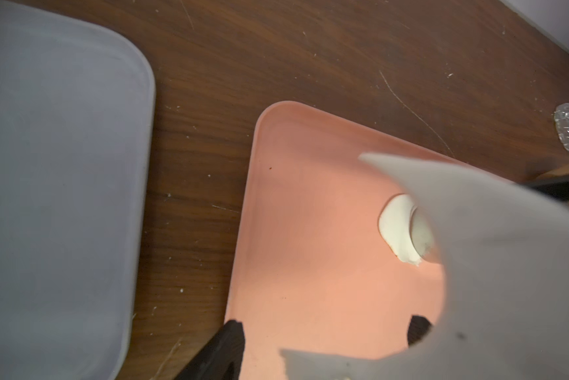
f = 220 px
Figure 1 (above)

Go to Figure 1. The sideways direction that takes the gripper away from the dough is left.
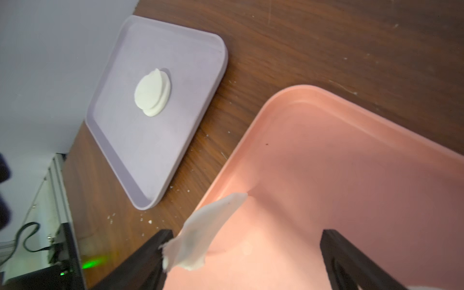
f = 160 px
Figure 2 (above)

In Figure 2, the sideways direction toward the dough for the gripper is left.
